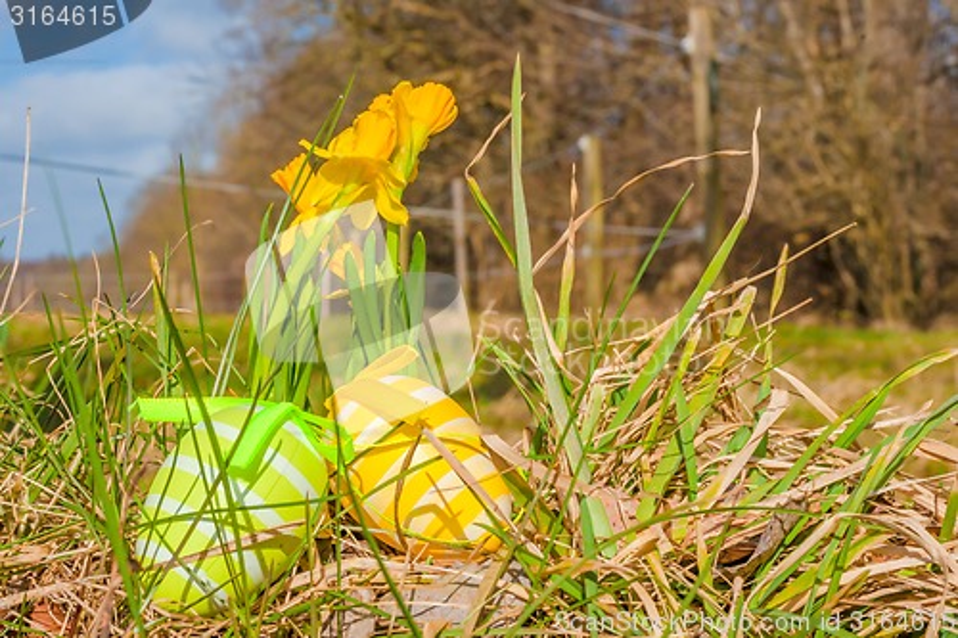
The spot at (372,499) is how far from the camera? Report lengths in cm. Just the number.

44.5

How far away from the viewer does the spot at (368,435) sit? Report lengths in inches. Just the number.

17.7

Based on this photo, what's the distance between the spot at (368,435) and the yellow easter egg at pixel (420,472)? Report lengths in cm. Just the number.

1.8

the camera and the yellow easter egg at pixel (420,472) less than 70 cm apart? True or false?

True.

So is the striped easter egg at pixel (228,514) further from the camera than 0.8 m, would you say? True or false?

False.

